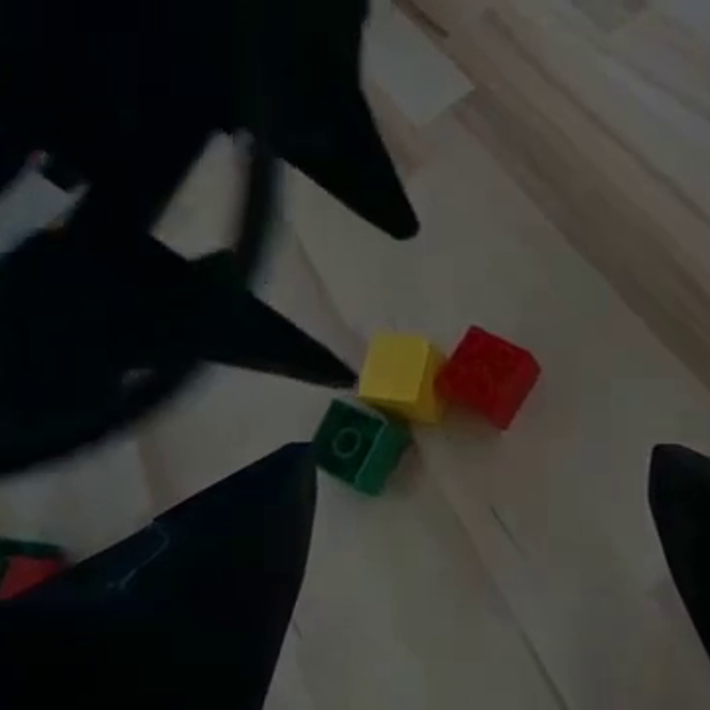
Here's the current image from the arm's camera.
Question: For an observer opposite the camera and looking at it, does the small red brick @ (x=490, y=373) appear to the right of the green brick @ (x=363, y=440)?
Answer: no

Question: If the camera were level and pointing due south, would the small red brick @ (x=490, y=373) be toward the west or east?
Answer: west

